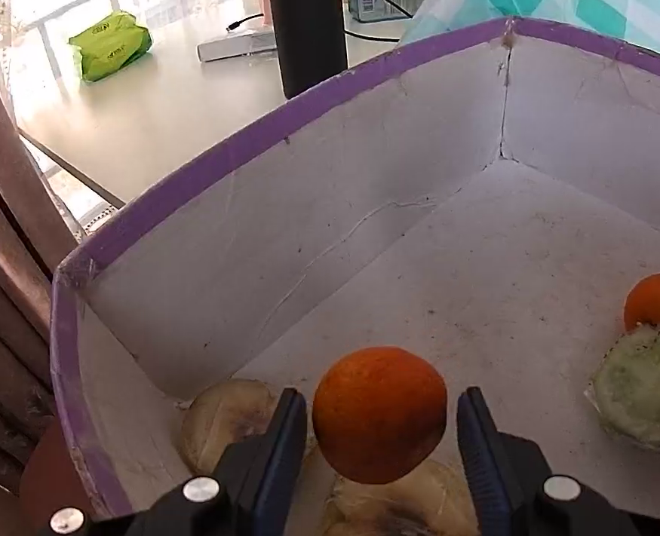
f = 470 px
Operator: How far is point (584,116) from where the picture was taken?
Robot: 10.7 inches from the camera.
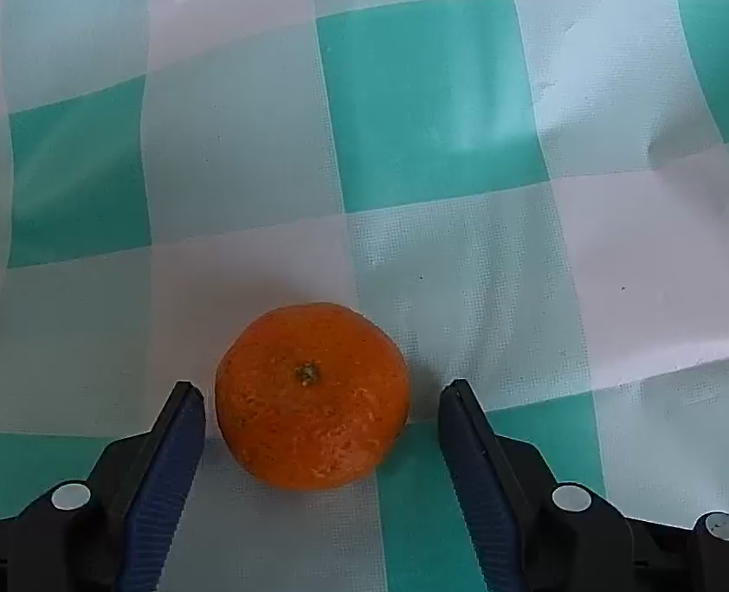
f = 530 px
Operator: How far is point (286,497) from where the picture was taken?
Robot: 4.7 inches from the camera.
